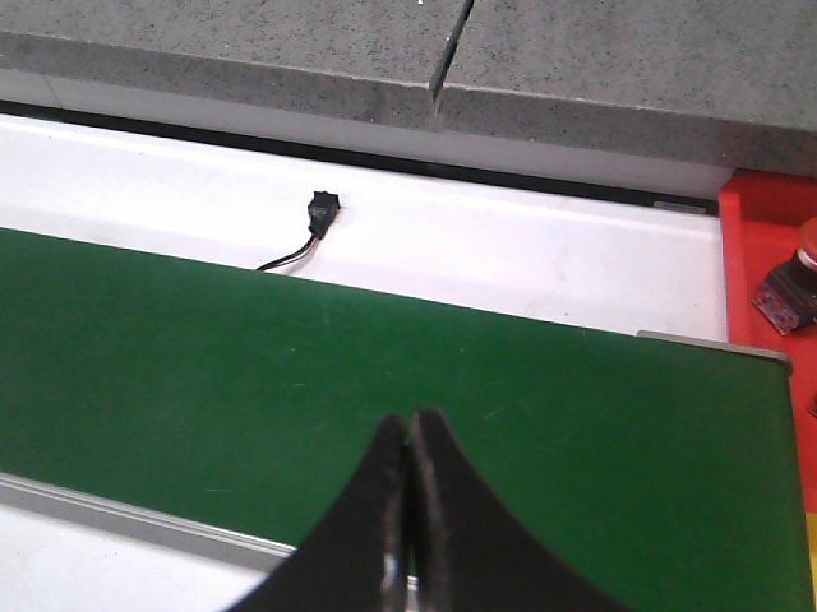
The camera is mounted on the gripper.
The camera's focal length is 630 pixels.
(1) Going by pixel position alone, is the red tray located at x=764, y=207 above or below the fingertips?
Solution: above
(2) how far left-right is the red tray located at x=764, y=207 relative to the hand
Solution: 25.4 centimeters right
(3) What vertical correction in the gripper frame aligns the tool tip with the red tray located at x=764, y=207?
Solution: 3.3 centimeters down
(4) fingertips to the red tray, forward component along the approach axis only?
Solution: 35.6 centimeters
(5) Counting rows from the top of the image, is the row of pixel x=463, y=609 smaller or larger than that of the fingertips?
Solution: larger
